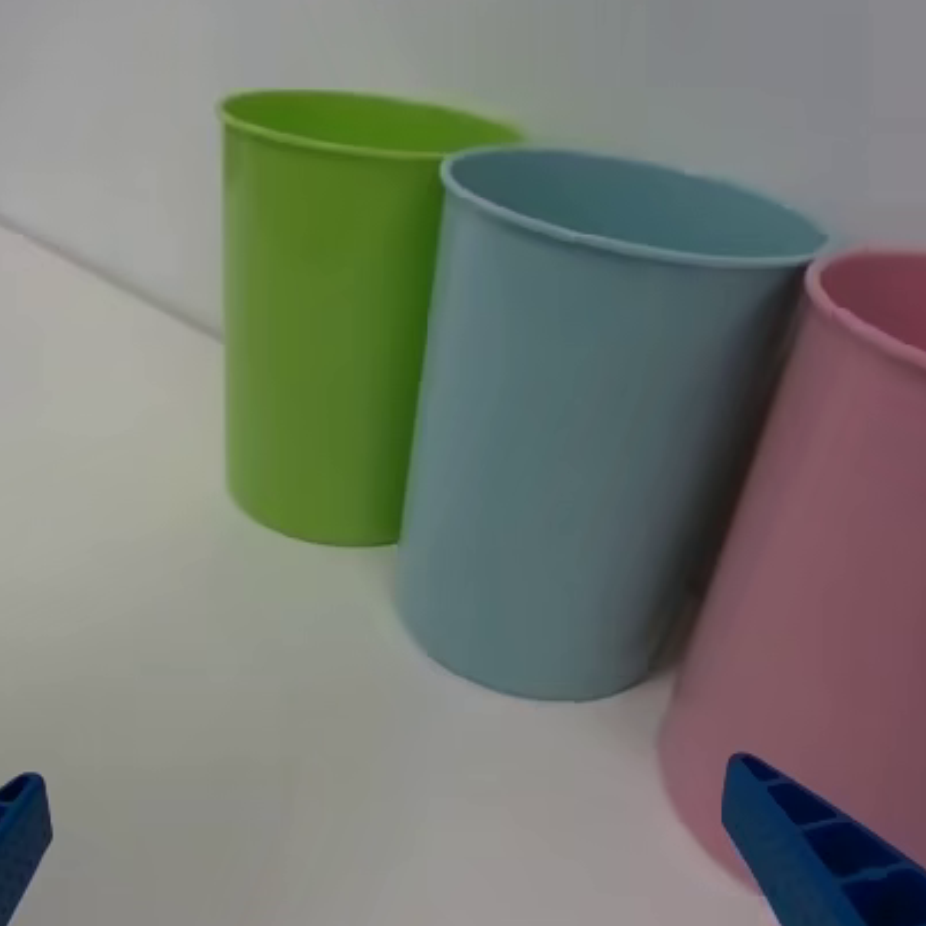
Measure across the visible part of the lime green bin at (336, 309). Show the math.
Real size ≈ 26.8 cm
Edges: (288, 535), (376, 96)
Size in the image = sqrt((376 - 288)^2 + (535 - 96)^2) = 448 px
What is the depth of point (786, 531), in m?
0.312
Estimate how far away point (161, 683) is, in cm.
42.0
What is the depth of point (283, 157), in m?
0.413
